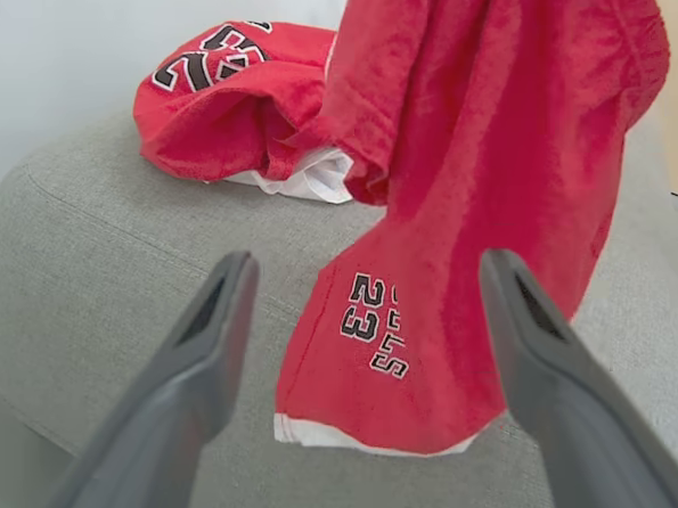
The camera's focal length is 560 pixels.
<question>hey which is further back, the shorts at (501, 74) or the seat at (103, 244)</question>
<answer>seat</answer>
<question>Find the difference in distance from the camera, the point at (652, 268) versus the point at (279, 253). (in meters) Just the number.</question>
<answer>0.066</answer>
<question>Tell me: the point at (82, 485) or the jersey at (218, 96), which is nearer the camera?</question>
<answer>point at (82, 485)</answer>
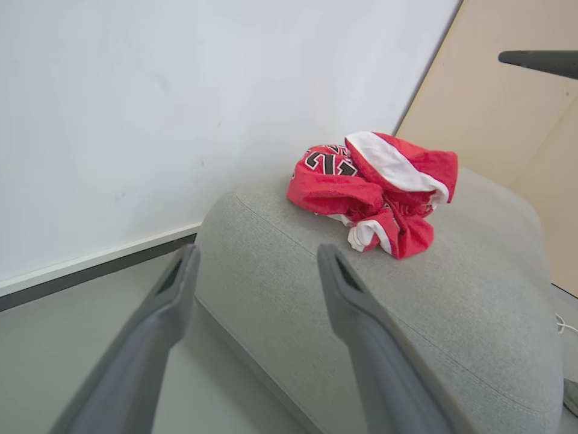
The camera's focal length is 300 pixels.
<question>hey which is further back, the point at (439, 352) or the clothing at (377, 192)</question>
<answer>clothing at (377, 192)</answer>
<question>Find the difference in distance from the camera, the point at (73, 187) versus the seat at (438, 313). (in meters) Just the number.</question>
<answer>0.109</answer>
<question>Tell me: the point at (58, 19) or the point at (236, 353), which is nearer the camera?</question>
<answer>point at (58, 19)</answer>
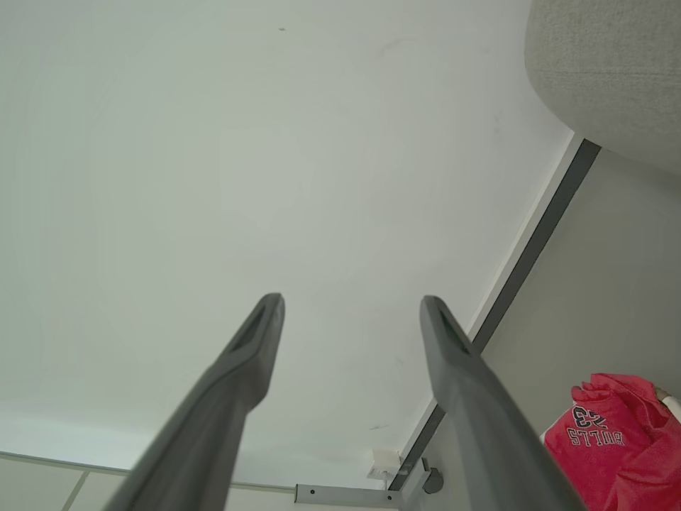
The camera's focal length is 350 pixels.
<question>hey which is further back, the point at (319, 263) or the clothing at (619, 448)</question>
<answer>point at (319, 263)</answer>
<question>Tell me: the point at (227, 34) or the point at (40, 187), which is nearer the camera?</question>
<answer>point at (227, 34)</answer>
